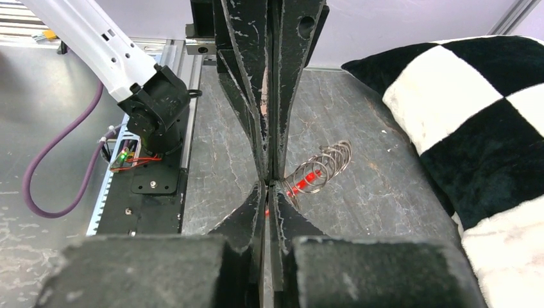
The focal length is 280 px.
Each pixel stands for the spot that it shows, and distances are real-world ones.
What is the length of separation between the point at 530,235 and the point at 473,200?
0.268ft

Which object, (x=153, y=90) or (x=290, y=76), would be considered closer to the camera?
(x=290, y=76)

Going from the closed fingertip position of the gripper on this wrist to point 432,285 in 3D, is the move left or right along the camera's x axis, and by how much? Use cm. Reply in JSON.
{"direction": "right", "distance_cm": 1.9}

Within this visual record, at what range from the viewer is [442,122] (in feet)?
1.49

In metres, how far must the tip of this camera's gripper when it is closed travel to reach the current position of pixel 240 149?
0.36

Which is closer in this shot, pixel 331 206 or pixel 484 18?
pixel 331 206

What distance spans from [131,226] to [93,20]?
273 mm

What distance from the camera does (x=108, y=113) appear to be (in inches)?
20.36

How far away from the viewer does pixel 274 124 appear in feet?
0.45

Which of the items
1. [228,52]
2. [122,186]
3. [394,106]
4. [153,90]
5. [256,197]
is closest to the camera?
[256,197]

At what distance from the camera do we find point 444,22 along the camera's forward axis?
2.154 ft

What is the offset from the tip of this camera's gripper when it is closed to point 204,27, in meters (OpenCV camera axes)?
(-0.038, -0.093, 0.016)

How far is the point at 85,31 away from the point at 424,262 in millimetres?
393

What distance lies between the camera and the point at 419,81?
0.49 meters

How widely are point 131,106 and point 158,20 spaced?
35.9 centimetres

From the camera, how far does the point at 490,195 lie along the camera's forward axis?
0.39 m

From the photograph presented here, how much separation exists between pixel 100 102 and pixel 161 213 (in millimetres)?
272

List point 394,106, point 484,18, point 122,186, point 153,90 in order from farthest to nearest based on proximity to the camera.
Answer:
point 484,18 > point 394,106 > point 122,186 > point 153,90

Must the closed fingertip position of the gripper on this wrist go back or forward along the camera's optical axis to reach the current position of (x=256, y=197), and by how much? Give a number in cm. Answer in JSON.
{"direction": "back", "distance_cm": 3.4}

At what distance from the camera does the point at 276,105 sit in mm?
133

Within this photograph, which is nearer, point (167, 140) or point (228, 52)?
point (228, 52)

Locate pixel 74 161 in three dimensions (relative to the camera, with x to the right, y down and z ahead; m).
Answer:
(-0.324, 0.011, 0.454)

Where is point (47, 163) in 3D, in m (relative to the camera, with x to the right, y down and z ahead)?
(-0.362, 0.014, 0.446)

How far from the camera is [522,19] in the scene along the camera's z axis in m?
0.63

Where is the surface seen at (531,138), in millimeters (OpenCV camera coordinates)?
(348, -21, 367)

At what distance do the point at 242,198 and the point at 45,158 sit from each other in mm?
330

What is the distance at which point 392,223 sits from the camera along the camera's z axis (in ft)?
1.49
